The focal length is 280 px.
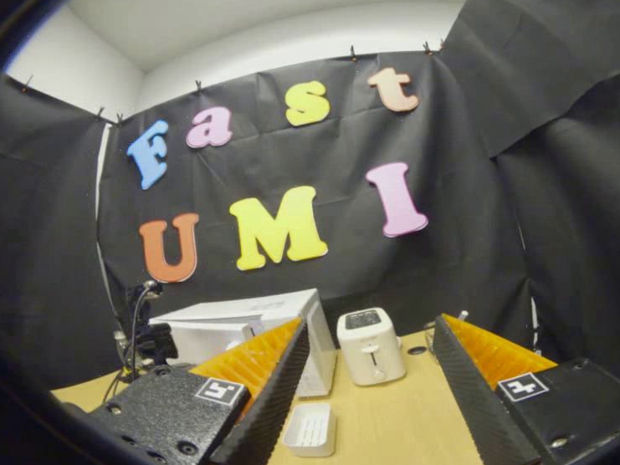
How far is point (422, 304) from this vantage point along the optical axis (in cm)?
85.7

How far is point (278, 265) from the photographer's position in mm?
989

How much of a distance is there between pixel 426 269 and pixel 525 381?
0.886m

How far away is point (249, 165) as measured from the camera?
1073 millimetres

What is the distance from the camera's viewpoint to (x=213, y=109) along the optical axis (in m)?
1.125

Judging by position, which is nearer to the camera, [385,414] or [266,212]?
[385,414]

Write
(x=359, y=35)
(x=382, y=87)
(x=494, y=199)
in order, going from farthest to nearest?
(x=359, y=35), (x=382, y=87), (x=494, y=199)

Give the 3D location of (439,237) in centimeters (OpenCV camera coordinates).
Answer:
(46.1, 2.7, 87.4)

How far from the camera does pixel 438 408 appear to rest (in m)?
0.338

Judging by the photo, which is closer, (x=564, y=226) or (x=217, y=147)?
(x=564, y=226)

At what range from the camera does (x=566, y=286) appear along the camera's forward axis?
0.513 m

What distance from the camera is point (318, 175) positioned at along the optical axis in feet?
3.345

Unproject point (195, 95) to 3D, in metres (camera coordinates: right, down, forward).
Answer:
(-0.648, -0.786, 1.143)

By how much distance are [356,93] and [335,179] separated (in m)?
0.479

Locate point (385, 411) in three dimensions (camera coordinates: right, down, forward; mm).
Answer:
(118, 391, 382)

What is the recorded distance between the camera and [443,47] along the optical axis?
87.5 cm

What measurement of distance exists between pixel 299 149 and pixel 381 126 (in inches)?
13.94

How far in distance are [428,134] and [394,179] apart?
10.38 inches

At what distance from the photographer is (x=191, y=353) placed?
518 mm

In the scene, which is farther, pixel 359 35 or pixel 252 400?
pixel 359 35

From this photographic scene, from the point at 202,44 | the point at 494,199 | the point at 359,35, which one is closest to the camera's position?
the point at 494,199

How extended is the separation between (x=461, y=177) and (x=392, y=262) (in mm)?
452
